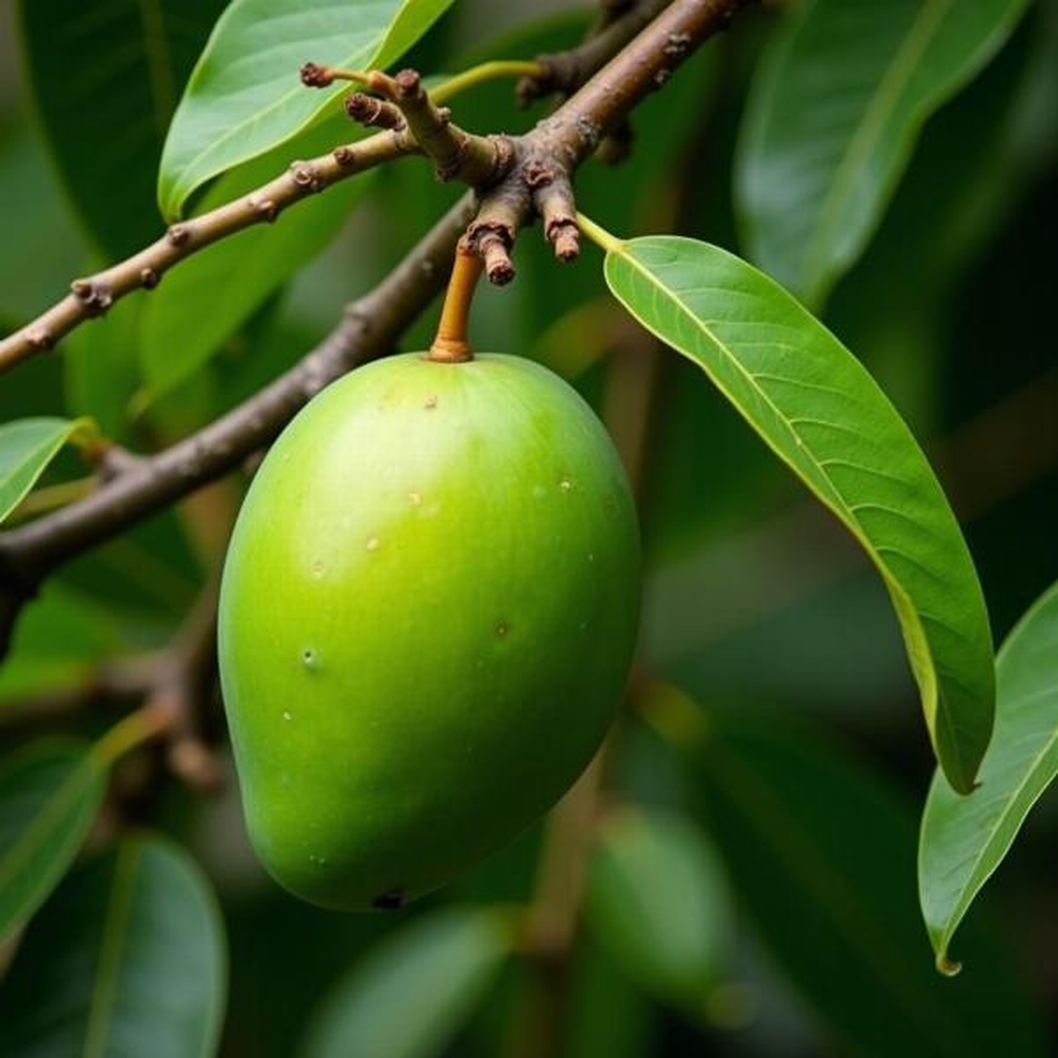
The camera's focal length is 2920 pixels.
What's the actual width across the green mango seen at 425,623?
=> 7.4 cm
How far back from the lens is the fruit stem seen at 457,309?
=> 55.6 cm
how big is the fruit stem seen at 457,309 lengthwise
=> 2.3 cm
